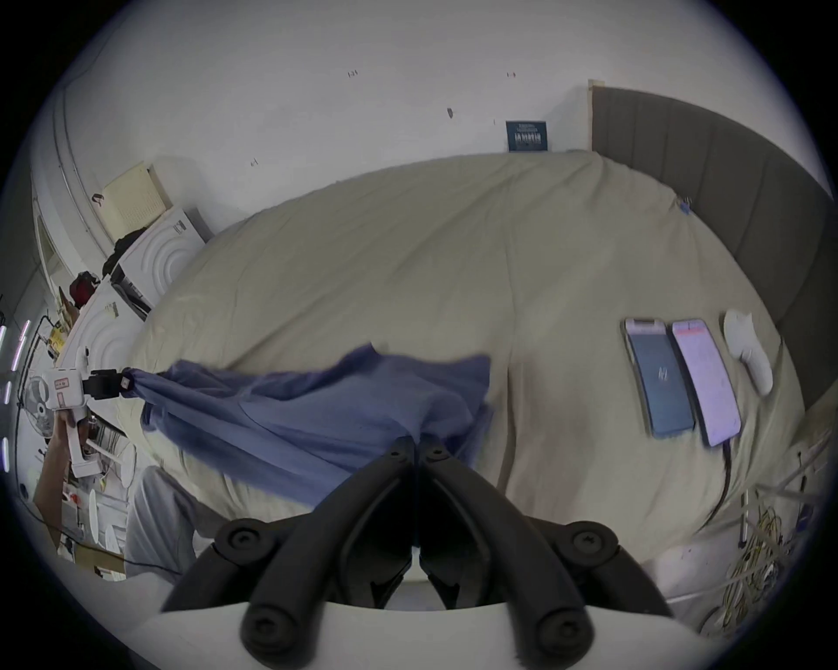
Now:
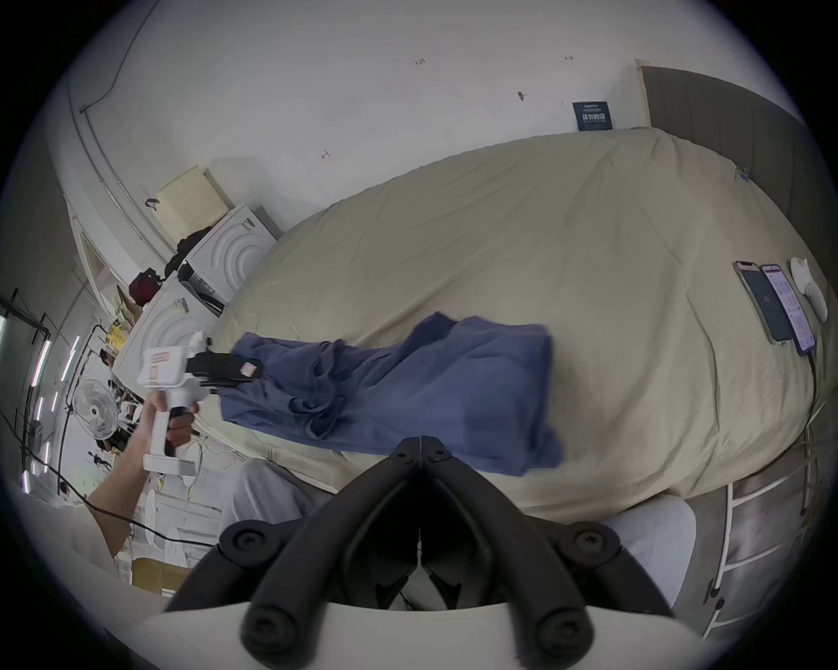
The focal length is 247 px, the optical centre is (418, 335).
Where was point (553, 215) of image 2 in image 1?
[397, 259]
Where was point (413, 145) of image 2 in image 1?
[336, 158]
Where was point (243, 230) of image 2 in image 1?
[174, 234]
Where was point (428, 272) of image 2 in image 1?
[268, 318]
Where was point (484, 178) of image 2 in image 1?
[368, 206]
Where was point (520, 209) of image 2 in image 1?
[372, 250]
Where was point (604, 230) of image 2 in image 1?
[441, 280]
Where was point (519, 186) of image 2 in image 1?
[389, 219]
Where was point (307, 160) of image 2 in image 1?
[237, 166]
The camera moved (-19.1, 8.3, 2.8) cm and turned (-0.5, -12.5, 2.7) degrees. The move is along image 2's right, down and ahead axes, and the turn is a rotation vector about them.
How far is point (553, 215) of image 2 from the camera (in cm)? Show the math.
In image 1: (397, 259)
Lens distortion: too large to triangulate
Estimated depth ≈ 36.1 cm
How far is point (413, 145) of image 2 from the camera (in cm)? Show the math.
In image 1: (336, 158)
Lens distortion: too large to triangulate
Estimated depth ≈ 94.8 cm
